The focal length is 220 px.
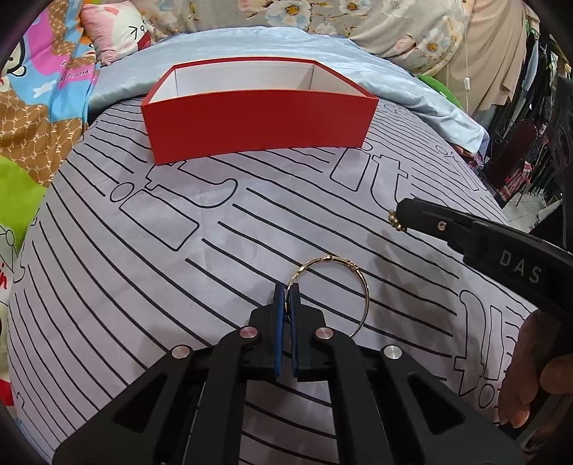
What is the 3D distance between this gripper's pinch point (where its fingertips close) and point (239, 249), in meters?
0.04

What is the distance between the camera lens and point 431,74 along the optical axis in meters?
0.81

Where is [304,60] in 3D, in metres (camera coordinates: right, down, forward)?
(0.029, -0.276, 0.274)

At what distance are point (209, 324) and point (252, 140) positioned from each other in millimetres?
161

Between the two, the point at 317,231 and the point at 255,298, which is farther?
the point at 317,231

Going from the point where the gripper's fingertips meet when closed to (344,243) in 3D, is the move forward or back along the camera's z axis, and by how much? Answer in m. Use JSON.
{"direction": "forward", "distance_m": 0.027}

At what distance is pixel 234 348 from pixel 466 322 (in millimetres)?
182

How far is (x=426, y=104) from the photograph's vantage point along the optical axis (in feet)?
1.34

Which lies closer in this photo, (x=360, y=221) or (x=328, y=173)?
(x=360, y=221)

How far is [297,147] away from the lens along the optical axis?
0.704 ft

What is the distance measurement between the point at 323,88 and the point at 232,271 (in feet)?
0.98

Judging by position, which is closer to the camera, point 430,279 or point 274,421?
point 274,421

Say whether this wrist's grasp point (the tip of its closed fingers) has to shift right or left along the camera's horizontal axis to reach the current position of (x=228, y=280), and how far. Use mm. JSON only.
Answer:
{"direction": "left", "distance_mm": 36}

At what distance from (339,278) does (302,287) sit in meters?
0.03

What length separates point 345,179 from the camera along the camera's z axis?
198 millimetres

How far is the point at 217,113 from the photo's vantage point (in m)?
0.16

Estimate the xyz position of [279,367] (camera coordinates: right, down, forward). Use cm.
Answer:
(-0.2, 4.8, 6.7)

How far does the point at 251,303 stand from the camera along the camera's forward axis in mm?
125

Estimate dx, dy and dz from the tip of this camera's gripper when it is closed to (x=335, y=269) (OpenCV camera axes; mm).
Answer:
(33, -10, 14)

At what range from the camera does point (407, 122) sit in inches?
12.72

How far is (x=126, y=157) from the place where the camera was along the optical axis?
0.597 ft

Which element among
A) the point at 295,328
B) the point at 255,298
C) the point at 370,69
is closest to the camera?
the point at 295,328

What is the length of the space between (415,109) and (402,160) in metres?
0.34

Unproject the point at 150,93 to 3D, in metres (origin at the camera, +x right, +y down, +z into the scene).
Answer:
(-0.128, -0.131, 0.148)

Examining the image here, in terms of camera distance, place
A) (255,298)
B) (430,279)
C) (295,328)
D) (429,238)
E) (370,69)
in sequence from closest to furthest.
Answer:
(295,328) → (255,298) → (430,279) → (429,238) → (370,69)

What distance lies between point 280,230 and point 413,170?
0.620ft

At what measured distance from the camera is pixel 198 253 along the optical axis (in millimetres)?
137
